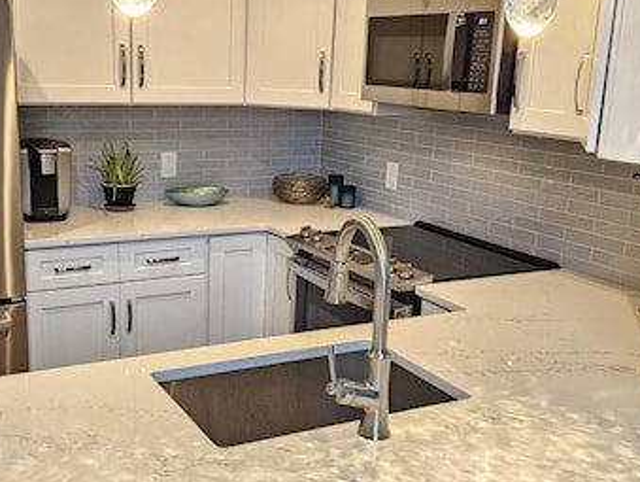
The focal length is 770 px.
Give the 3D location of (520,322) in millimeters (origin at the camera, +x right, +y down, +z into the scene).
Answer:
(528, 215, 2086)

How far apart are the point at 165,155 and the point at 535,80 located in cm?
185

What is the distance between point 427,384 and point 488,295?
0.65m

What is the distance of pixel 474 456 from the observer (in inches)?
53.5

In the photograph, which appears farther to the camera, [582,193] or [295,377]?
[582,193]

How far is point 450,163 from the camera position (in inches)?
125

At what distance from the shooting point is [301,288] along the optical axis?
2.99 meters

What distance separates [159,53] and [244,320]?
3.85 feet

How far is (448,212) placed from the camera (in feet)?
10.6

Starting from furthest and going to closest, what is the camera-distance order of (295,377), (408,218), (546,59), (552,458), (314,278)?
1. (408,218)
2. (314,278)
3. (546,59)
4. (295,377)
5. (552,458)

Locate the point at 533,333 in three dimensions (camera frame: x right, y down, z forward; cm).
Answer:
(54, 24, 200)

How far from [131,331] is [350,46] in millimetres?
1441

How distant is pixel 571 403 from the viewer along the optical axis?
159 cm

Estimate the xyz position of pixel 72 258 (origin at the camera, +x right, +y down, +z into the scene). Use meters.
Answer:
(-0.92, 0.06, 2.82)

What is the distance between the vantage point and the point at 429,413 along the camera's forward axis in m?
1.51

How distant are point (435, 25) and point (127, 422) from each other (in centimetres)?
177

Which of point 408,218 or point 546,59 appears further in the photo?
point 408,218

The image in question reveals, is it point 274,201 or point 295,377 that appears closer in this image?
point 295,377

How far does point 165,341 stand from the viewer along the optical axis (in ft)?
10.2

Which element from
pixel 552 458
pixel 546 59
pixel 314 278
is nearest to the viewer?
pixel 552 458

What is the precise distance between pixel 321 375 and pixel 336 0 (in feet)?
6.25

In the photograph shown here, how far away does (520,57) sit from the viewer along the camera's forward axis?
2407 millimetres

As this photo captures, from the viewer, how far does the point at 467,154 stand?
310 cm
